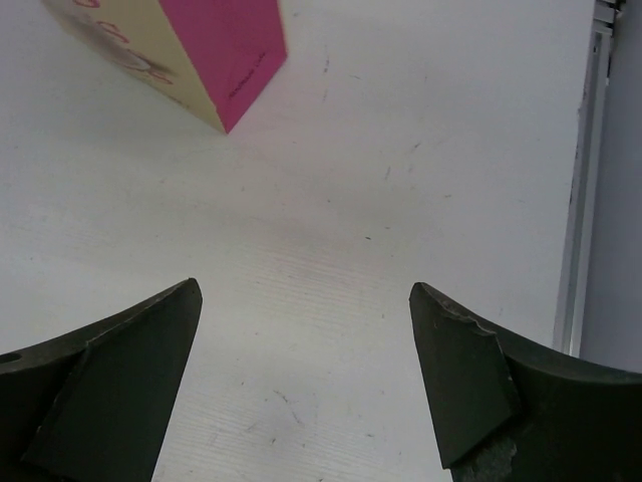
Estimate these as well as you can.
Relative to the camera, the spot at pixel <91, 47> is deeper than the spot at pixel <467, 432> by 28.5 cm.
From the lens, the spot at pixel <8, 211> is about 35.6 cm away.
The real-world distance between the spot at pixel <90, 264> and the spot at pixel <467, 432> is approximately 35.4 cm.
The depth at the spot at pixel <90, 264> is 35.0 cm.
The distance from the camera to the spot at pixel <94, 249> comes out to 35.3 cm.
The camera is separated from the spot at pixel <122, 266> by 35.2 cm.
